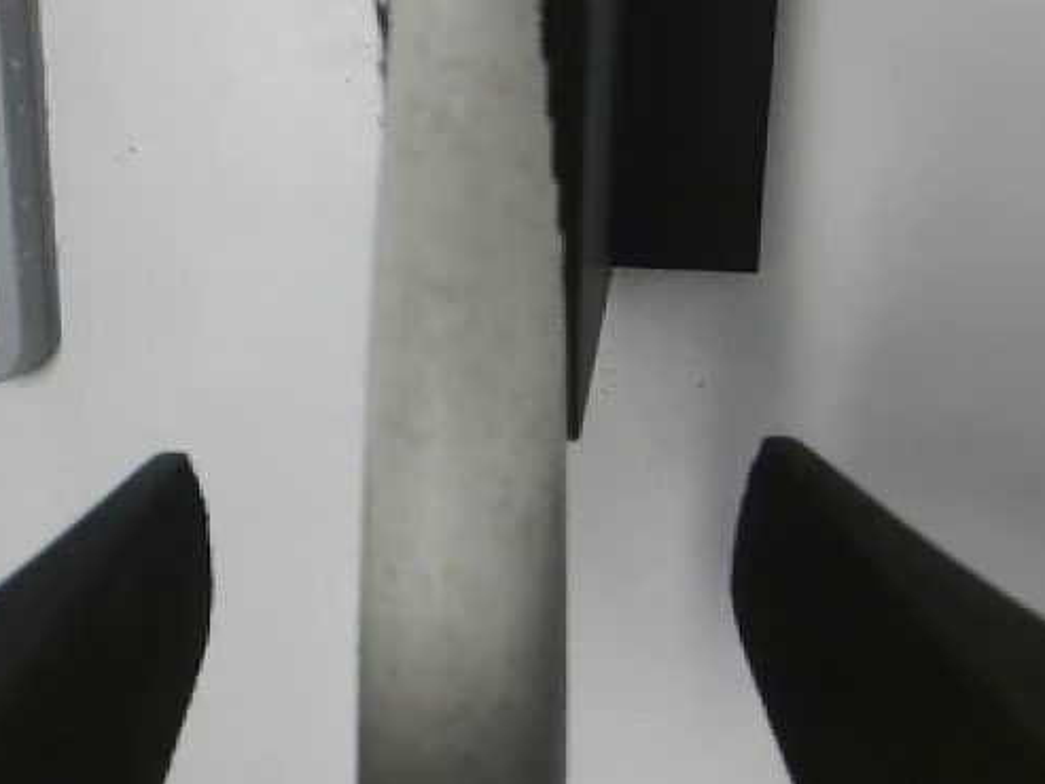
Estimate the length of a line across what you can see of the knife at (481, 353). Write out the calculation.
Actual size ≈ 1.8 cm
Edges: (369, 353), (564, 354)
Size in pixels = √((564 - 369)² + (354 - 353)²) = 195 px
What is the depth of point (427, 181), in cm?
8.5
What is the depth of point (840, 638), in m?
0.094
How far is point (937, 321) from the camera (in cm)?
21.7
